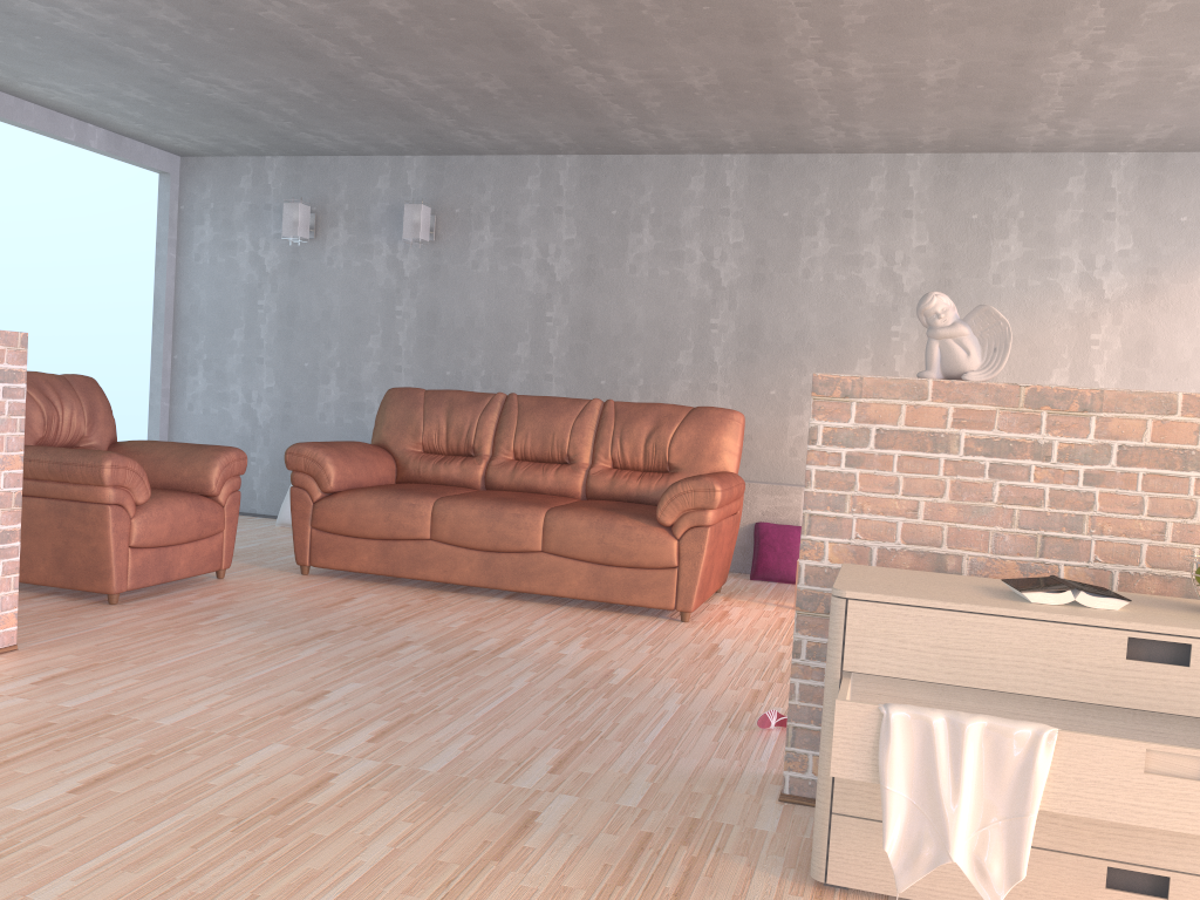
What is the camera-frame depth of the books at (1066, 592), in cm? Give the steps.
Edge pixels: (1009, 587), (1126, 597)
Actual size across the view ≈ 23.9 cm
Apparent size = √((1126 − 1009)² + (597 − 587)²) = 117 px
Focal length ≈ 1040 px
Depth = focal length × actual size ÷ apparent size = 1040 × 23.9 ÷ 117 = 212.4 cm
